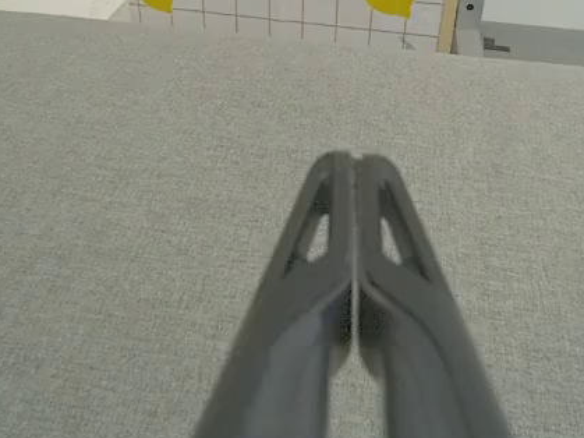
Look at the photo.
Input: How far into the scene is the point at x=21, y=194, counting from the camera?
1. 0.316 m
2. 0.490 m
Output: 1
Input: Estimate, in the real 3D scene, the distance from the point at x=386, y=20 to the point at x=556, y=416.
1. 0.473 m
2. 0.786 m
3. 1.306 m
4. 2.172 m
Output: 2
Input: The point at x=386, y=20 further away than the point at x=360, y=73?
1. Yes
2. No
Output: 1
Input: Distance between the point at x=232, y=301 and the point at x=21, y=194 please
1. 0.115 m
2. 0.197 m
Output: 1
